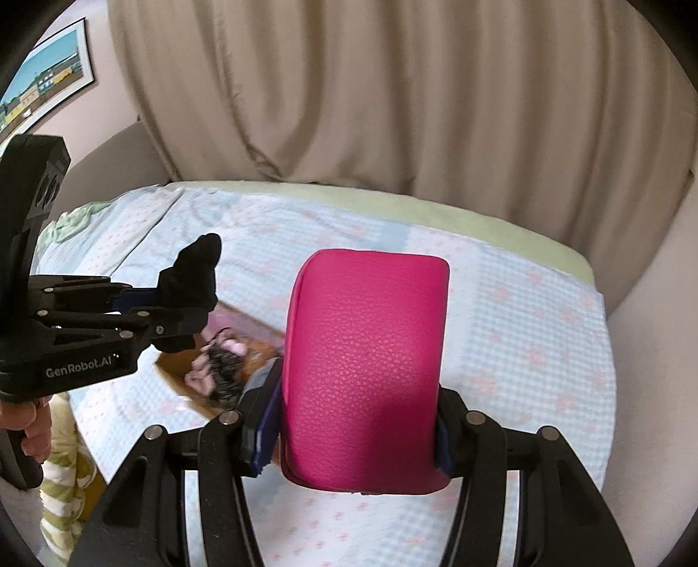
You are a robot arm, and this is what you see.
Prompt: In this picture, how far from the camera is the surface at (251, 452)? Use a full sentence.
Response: As far as I can tell, the surface at (251, 452) is 6.5 cm from the camera.

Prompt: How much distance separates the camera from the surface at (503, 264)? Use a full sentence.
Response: The surface at (503, 264) lies at roughly 53.9 cm from the camera.

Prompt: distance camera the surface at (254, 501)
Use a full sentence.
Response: From where the picture was taken, the surface at (254, 501) is about 31.4 cm away.

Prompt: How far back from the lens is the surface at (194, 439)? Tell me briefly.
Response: The depth of the surface at (194, 439) is 6.6 cm.

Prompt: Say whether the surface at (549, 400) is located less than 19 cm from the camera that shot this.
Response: no

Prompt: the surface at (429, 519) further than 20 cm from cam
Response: yes

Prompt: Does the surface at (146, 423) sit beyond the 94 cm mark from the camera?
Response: no

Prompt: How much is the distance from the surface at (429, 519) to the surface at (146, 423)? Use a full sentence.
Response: The actual distance between the surface at (429, 519) and the surface at (146, 423) is close to 55.8 cm.

